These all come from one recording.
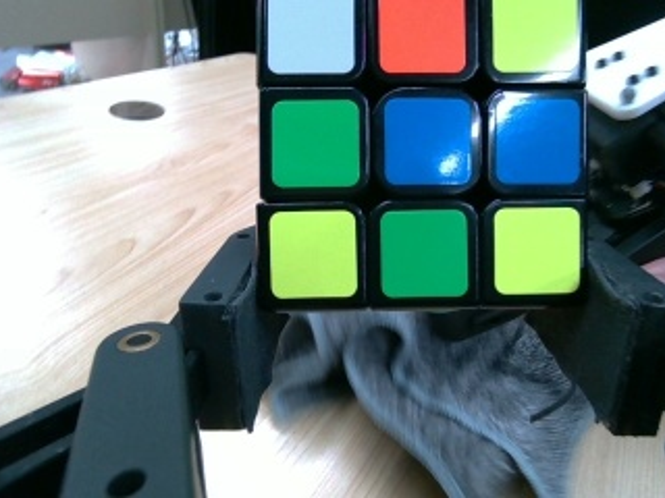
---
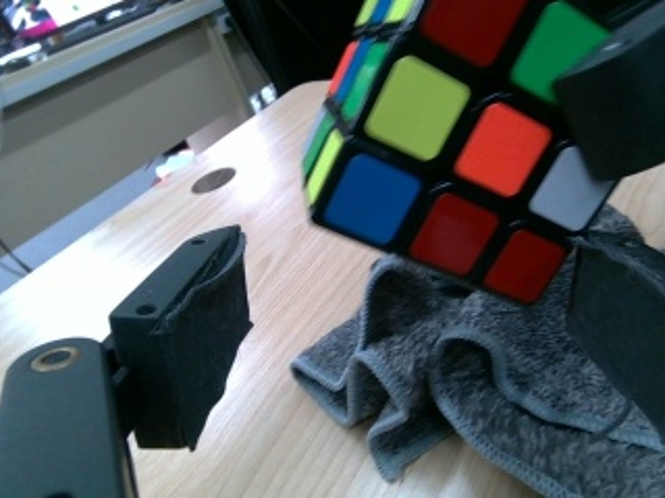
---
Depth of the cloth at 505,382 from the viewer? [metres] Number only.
0.160
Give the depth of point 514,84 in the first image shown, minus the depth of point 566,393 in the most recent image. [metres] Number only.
-0.079
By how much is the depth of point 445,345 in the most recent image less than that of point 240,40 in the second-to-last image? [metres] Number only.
1.276
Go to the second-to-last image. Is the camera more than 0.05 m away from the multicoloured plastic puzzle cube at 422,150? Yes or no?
yes
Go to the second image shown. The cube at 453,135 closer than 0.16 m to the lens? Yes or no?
yes
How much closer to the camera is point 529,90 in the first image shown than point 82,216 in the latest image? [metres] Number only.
1.482
